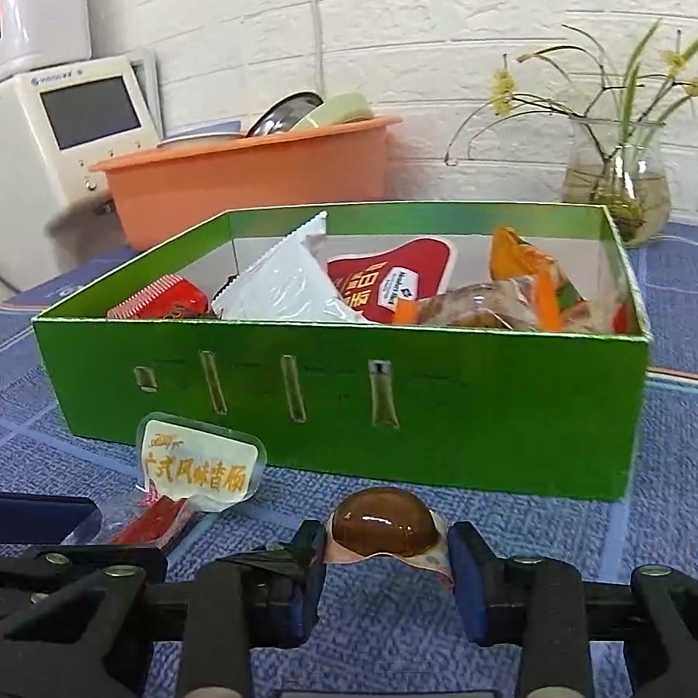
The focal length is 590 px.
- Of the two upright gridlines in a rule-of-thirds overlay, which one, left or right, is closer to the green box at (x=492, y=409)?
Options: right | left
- right
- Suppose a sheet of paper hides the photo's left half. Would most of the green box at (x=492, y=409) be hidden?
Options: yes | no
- no
